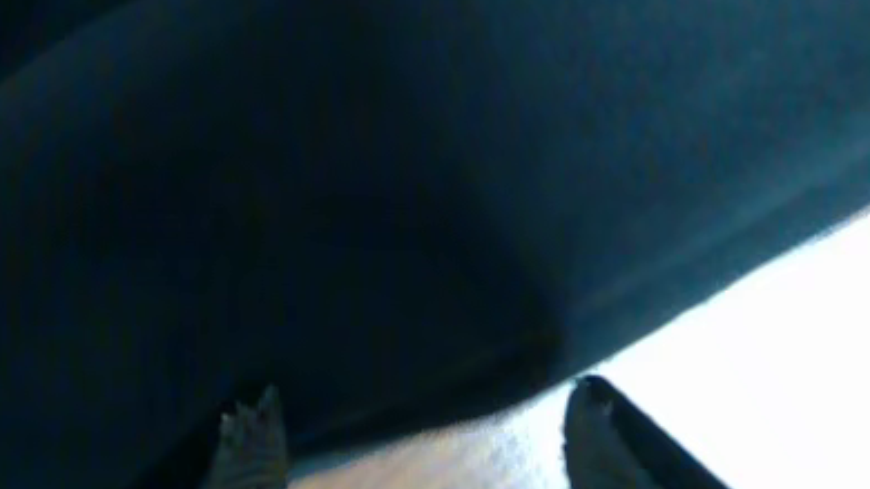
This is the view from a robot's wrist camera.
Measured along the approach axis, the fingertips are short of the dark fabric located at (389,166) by 4cm.
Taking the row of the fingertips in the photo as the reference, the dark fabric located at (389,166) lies above it.
